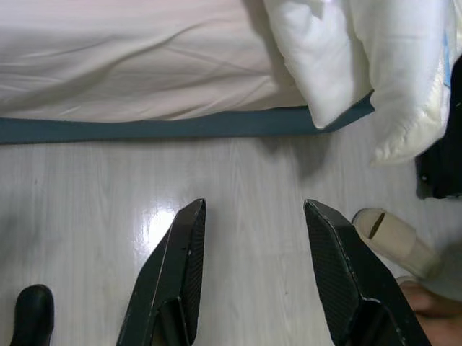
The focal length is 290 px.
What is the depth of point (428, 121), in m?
0.33
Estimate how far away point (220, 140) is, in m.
0.78
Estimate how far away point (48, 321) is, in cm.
60.4
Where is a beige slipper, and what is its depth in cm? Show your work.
Position in the image: (385, 233)
Endpoints: (387, 258), (408, 225)
Apparent span = √((408 − 387)² + (258 − 225)²) = 39 px
Real span ≈ 10.9 cm
Distance = focal length × real span ÷ apparent span = 290 × 10.9 ÷ 39 = 81.1 cm
